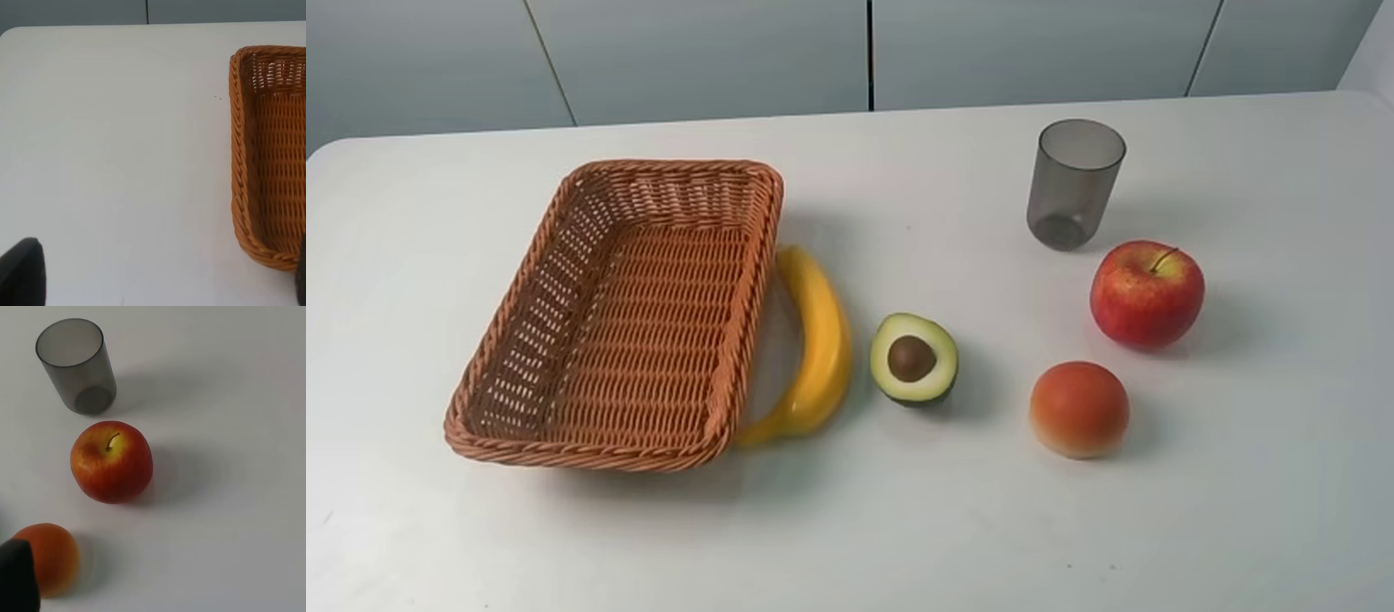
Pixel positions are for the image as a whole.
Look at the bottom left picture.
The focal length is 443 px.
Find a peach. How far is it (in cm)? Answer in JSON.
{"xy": [49, 557], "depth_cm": 38.9}
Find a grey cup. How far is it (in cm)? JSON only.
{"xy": [76, 365], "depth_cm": 43.8}
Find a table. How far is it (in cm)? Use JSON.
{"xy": [289, 405], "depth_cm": 51.7}
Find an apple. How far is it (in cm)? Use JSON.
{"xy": [110, 462], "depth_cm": 40.9}
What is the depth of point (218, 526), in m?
0.445
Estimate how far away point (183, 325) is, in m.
0.590
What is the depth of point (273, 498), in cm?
45.8
